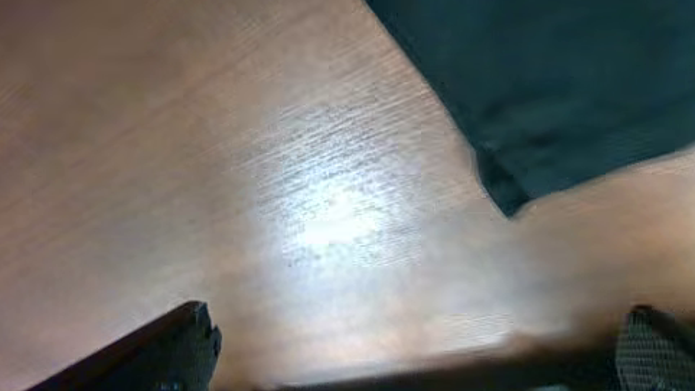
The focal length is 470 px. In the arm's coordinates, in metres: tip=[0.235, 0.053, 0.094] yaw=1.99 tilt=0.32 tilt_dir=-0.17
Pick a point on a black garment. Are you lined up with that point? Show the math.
Black garment: at (609, 22)
Spot straight below the gripper: (470, 71)
Gap right in the picture ≈ 0.046 m
Gap up in the picture ≈ 0.024 m
Picture right, in the arm's axes = (cos(yaw), sin(yaw)) = (cos(1.99), sin(1.99)) = (-0.407, 0.913)
Picture up, in the arm's axes = (-sin(yaw), cos(yaw)) = (-0.913, -0.407)
Move = gap right · picture right + gap up · picture up = 0.046 · (-0.407, 0.913) + 0.024 · (-0.913, -0.407) = (-0.041, 0.032) m
Goal = tip + move = (0.235, 0.053) + (-0.041, 0.032) = (0.194, 0.085) m
Distance to move = √((-0.041)² + 0.032²) = 0.052 m
Lined up (within 0.02 m)? 0.052 ≥ 0.02, so no
